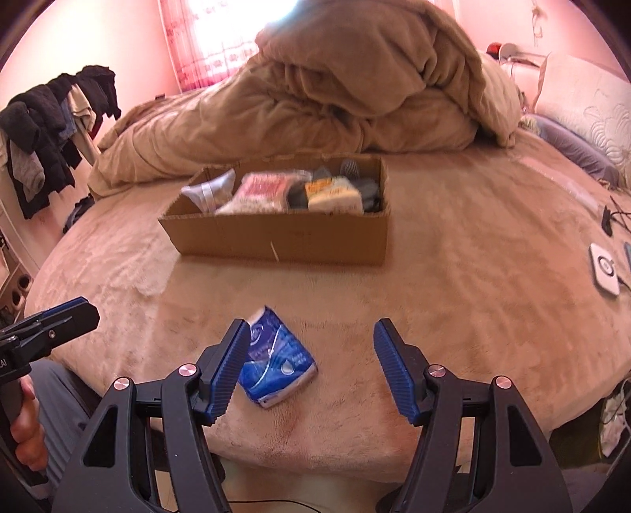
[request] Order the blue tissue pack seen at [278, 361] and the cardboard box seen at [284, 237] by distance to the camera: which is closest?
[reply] blue tissue pack
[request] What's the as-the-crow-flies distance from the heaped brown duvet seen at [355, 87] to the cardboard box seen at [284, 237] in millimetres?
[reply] 294
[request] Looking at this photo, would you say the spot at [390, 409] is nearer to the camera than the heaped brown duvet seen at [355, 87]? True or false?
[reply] true
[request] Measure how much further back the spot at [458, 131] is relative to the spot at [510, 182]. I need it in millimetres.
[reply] 86
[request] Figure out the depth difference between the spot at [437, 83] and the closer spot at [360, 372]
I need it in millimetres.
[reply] 178
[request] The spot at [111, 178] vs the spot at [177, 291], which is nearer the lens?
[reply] spot at [177, 291]
